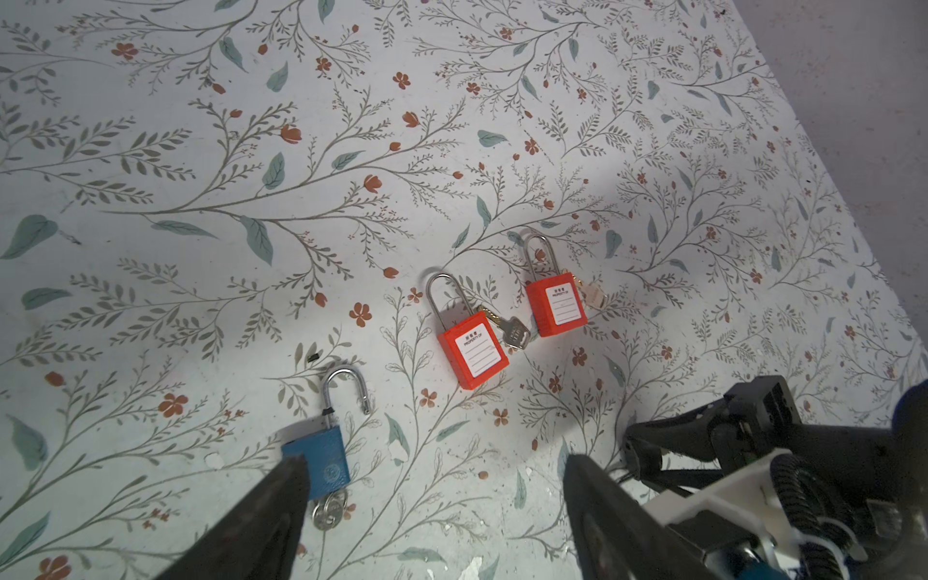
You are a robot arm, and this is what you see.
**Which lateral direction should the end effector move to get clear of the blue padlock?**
right

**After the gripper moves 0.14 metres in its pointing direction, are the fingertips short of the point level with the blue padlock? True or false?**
false

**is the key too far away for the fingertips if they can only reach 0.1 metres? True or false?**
true

